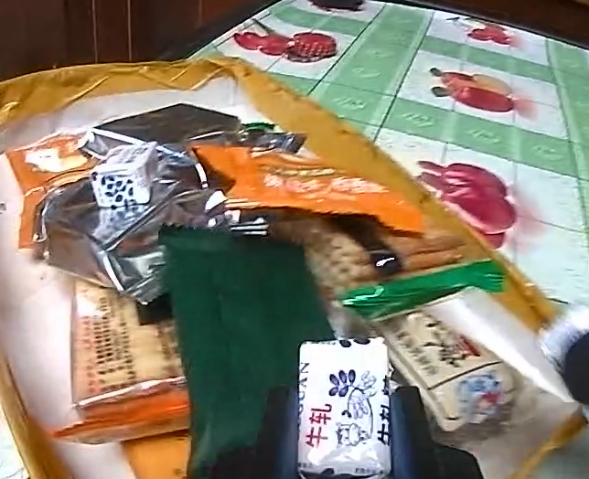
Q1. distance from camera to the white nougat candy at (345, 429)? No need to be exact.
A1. approx. 11 cm

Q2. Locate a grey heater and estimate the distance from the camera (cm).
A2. no grey heater in view

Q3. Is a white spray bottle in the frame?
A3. no

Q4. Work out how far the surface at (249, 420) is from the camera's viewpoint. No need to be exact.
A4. approx. 13 cm

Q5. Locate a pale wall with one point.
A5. no pale wall visible

